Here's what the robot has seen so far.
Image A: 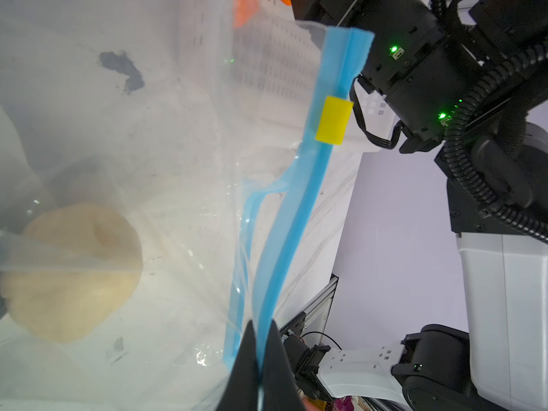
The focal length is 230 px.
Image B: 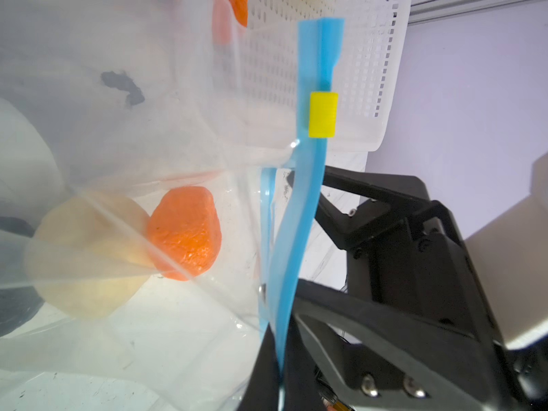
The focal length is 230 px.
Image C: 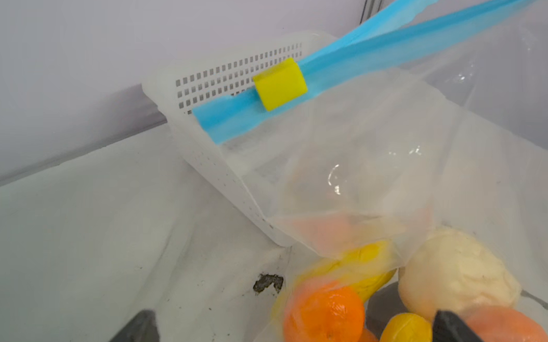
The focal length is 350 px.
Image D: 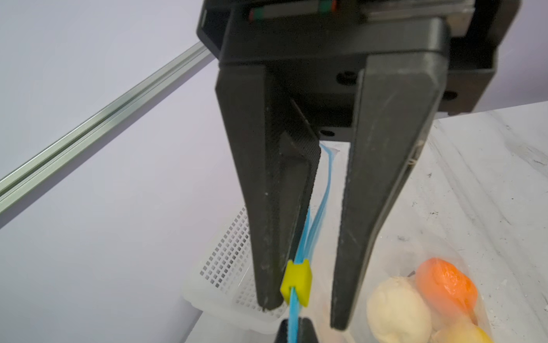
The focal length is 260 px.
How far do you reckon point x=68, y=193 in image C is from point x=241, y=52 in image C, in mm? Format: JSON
{"answer_mm": 267}
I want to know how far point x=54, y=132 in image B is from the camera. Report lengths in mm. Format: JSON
{"answer_mm": 172}
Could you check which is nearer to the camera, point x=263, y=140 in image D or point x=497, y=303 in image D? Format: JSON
{"answer": "point x=263, y=140 in image D"}
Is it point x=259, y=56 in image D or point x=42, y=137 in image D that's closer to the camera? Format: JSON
{"answer": "point x=259, y=56 in image D"}
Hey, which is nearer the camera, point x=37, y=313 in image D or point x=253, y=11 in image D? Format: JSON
{"answer": "point x=253, y=11 in image D"}
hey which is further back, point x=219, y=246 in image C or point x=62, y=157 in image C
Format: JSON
{"answer": "point x=62, y=157 in image C"}
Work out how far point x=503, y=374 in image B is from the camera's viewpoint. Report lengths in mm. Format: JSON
{"answer_mm": 83}
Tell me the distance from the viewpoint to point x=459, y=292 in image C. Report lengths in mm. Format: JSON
{"answer_mm": 242}
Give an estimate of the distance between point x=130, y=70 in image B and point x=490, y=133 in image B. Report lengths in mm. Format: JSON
{"answer_mm": 688}
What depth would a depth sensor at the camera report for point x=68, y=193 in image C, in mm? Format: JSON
{"answer_mm": 412}
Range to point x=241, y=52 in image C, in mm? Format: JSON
{"answer_mm": 491}
